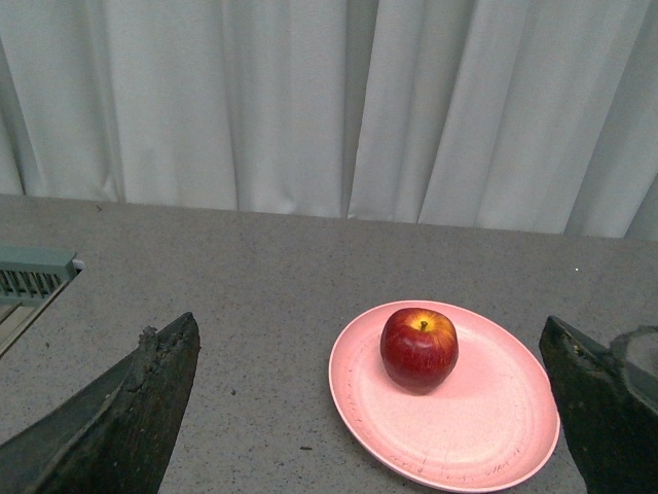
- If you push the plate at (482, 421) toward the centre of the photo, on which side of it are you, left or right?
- Right.
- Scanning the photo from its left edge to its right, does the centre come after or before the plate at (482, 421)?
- Before.
